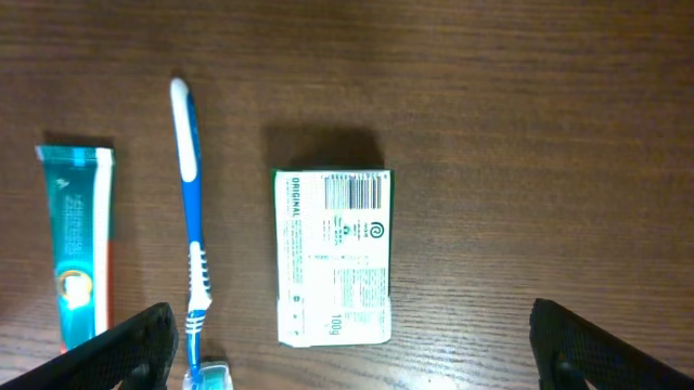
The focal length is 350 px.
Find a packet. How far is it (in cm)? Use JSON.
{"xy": [332, 257], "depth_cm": 16.5}
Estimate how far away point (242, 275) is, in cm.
19.5
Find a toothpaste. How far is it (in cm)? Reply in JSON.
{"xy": [84, 249], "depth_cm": 17.5}
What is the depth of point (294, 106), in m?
0.182
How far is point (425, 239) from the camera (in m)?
0.194
